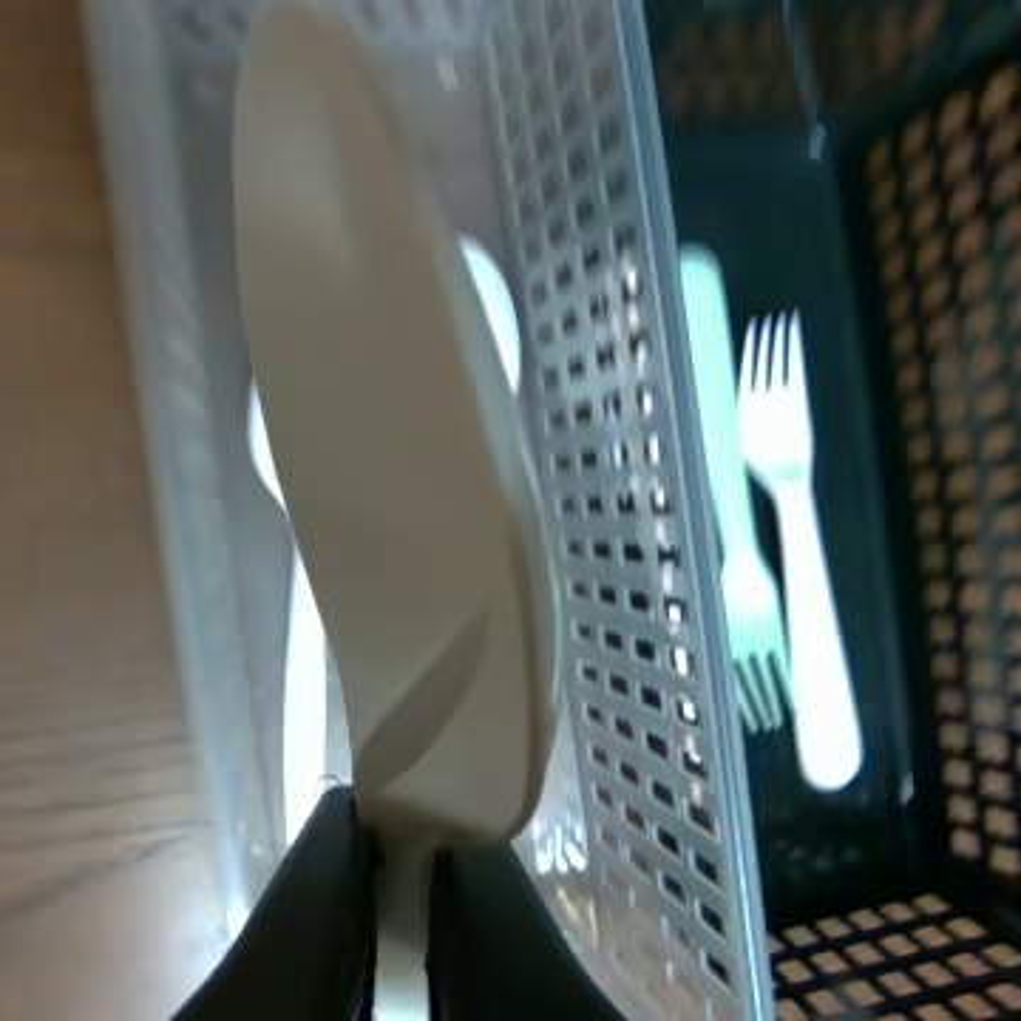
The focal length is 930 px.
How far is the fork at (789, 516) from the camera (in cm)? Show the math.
True span ≈ 16.4 cm
Edges: (762, 323), (829, 789)
Span in pixels = √((829 − 762)² + (789 − 323)²) = 471 px
Distance from the camera = focal length × true span / span in pixels = 930 × 16.4 / 471 = 32.4 cm
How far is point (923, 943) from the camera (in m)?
0.301
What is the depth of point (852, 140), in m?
0.307
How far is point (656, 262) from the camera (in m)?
0.218
